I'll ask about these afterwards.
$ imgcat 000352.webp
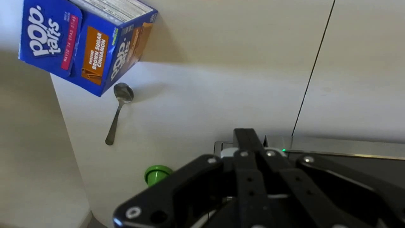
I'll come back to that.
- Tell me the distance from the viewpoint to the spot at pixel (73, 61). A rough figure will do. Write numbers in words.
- Twenty-seven centimetres
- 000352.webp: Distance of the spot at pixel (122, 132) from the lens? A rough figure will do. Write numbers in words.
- Forty-seven centimetres
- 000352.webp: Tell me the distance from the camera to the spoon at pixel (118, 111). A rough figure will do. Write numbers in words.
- Forty-five centimetres
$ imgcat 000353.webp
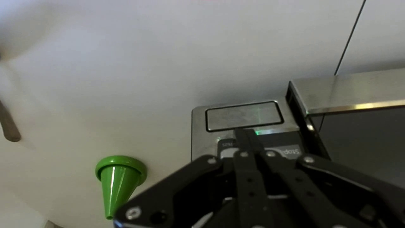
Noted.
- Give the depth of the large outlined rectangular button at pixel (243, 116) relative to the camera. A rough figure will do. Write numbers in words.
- Twenty centimetres
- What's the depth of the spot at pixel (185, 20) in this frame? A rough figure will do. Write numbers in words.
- Nineteen centimetres
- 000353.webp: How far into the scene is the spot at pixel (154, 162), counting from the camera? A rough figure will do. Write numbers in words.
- Thirty-three centimetres
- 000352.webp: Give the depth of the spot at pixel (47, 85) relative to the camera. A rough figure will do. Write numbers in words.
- Seventy-three centimetres
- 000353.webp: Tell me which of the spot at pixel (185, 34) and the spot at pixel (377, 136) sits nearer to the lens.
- The spot at pixel (377, 136)
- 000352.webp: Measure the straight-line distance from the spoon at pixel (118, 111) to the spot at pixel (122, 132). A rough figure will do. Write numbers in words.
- Five centimetres
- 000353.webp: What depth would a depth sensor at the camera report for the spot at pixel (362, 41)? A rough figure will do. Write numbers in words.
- Twenty centimetres
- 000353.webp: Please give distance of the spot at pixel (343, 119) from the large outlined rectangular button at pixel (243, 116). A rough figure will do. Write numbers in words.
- Seven centimetres
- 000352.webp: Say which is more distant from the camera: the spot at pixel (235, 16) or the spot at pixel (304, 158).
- The spot at pixel (235, 16)
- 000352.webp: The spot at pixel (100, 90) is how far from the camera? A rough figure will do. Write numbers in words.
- Twenty-eight centimetres
